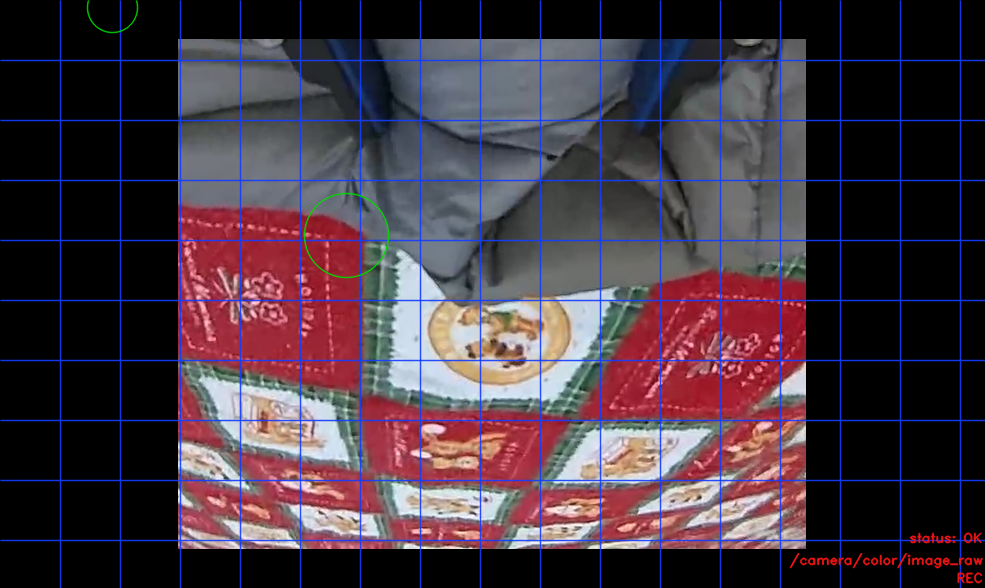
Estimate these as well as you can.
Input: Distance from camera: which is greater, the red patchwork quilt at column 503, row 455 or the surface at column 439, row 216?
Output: the red patchwork quilt at column 503, row 455
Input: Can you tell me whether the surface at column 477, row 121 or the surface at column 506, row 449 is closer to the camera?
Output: the surface at column 477, row 121
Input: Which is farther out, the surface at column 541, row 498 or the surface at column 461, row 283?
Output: the surface at column 541, row 498
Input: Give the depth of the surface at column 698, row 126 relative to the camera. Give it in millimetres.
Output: about 99 mm
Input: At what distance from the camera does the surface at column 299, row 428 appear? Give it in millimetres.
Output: about 230 mm
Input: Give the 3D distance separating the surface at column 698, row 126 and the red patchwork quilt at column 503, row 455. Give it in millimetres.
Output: about 199 mm
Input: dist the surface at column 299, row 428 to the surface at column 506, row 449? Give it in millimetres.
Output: about 111 mm
